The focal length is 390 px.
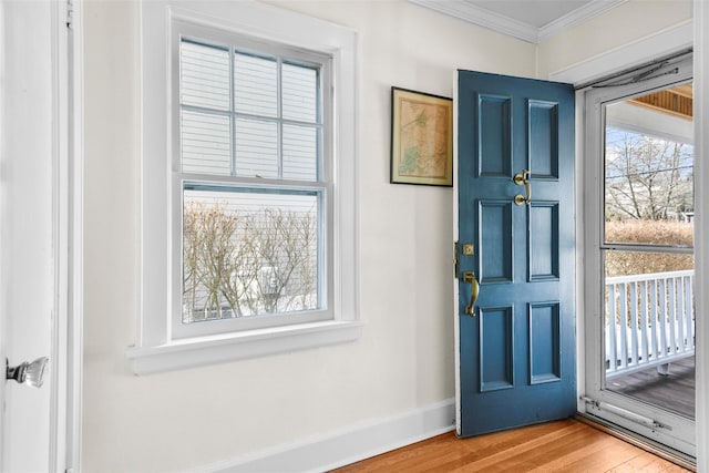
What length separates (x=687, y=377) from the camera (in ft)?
7.11

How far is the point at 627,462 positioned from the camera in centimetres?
200

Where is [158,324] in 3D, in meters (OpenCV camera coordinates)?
(-0.81, 0.36, 1.62)

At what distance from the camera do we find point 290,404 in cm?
190

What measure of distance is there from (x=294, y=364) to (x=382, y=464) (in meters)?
0.69

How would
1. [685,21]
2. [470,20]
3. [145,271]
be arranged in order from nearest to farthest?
[145,271]
[685,21]
[470,20]

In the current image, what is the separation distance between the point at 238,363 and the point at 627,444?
2.15 m

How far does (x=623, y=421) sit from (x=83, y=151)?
312 centimetres

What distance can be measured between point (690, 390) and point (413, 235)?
5.56ft

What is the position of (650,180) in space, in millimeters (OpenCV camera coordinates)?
(1702, -325, 2254)

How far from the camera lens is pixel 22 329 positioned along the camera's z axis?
90cm

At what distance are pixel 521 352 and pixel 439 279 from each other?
0.65 meters

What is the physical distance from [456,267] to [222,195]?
1.31m

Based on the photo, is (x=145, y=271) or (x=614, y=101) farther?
(x=614, y=101)

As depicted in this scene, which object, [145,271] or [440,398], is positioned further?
[440,398]

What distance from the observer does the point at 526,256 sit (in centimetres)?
236

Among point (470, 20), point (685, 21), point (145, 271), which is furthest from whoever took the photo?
point (470, 20)

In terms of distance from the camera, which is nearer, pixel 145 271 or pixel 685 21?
pixel 145 271

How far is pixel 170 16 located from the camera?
163 centimetres

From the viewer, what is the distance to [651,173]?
225cm

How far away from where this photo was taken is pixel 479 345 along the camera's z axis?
7.39 feet

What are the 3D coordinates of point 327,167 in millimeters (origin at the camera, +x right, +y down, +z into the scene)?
(-143, -361, 2064)

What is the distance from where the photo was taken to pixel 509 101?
2.32 m
